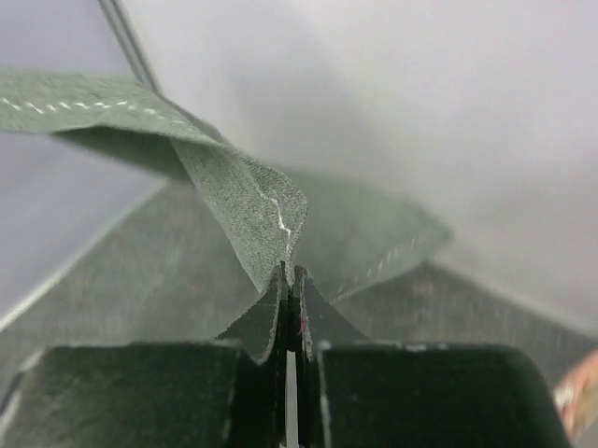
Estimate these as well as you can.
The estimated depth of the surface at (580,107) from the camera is 348 mm.
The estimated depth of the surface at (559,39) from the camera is 322 mm.
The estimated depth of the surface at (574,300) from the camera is 515 mm.
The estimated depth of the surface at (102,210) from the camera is 831 mm.
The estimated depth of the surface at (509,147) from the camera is 418 mm.
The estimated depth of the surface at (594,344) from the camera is 529 mm.
